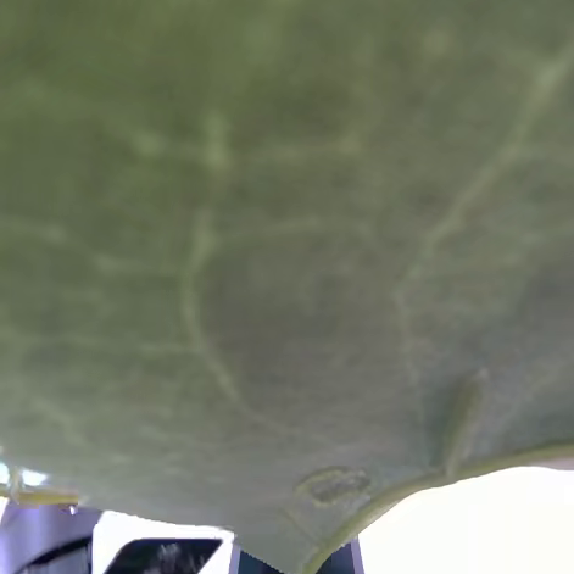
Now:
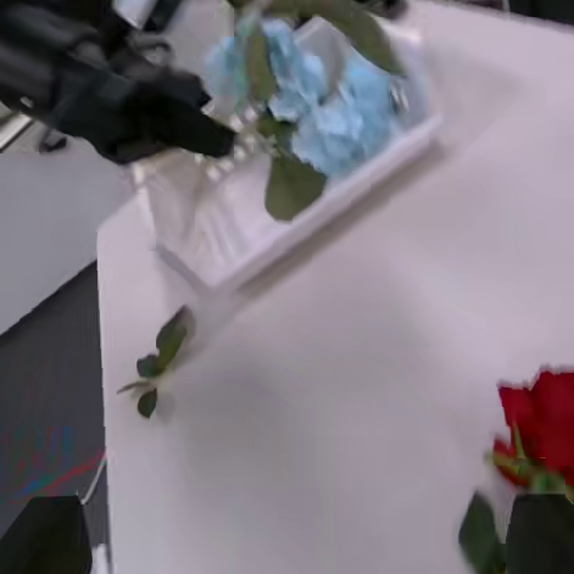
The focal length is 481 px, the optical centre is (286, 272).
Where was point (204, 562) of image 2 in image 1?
out of view
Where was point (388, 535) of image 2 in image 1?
out of view
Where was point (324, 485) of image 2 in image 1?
out of view
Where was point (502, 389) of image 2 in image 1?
out of view
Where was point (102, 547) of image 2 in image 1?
out of view
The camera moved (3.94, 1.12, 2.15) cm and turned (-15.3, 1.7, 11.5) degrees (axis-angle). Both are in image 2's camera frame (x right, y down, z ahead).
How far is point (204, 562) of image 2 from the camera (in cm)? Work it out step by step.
Match in image 1: out of view, so can't triangulate
Estimated depth: about 39.8 cm
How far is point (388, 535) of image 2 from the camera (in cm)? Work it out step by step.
Match in image 1: out of view, so can't triangulate
Estimated depth: about 33.8 cm
